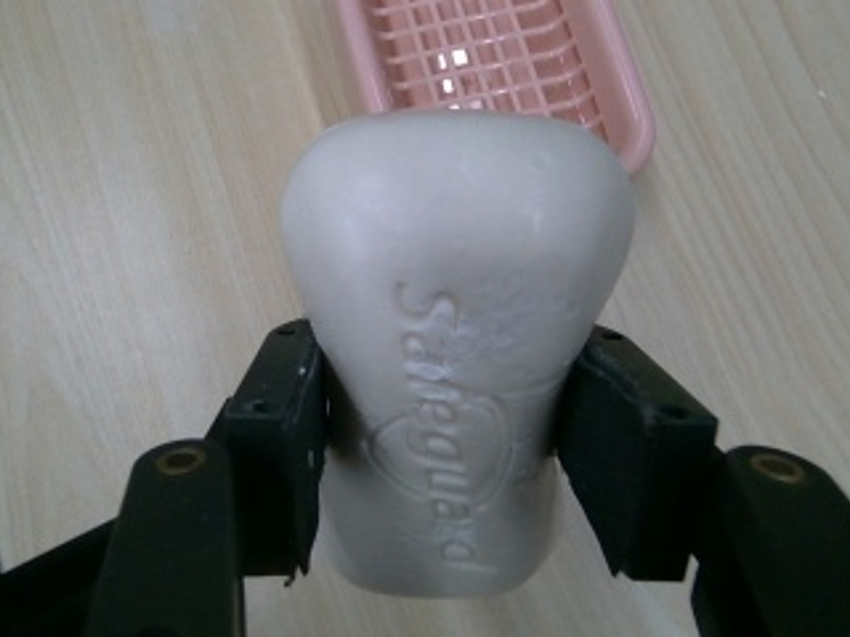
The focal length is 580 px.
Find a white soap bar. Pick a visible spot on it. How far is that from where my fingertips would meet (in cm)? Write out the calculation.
Where the fingertips would meet: at (429, 362), depth: about 11.2 cm
White soap bar: at (460, 211), depth: about 7.4 cm
Ahead = object depth - fingertip depth = 7.4 - 11.2 = -3.8 cm
Right of the fingertips: about 0.1 cm
Down from the fingertips: about -2.2 cm
Straight-line distance = sqrt(ahead^2 + right^2 + down^2) = sqrt((-3.8)^2 + 0.1^2 + (-2.2)^2) = 4.4 cm
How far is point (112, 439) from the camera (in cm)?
18.4
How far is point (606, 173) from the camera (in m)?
0.079
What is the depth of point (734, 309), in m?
0.196
